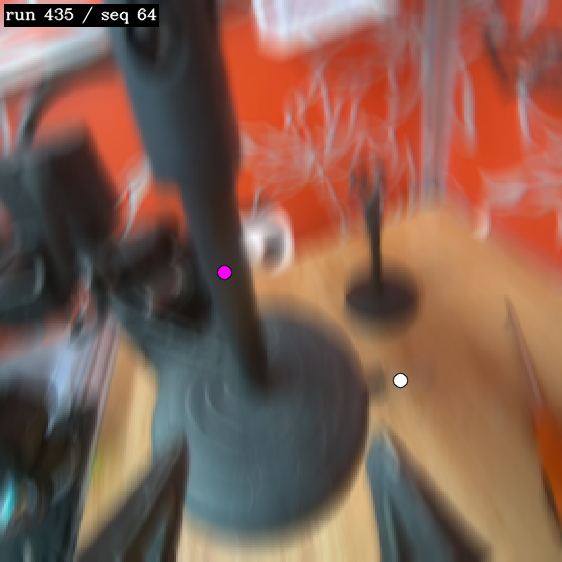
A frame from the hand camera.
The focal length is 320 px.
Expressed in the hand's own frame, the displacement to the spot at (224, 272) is 1.7 cm left, 4.8 cm up and 1.8 cm forward.
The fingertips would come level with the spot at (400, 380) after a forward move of 24.8 cm.
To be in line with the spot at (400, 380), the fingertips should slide 15.4 cm right.
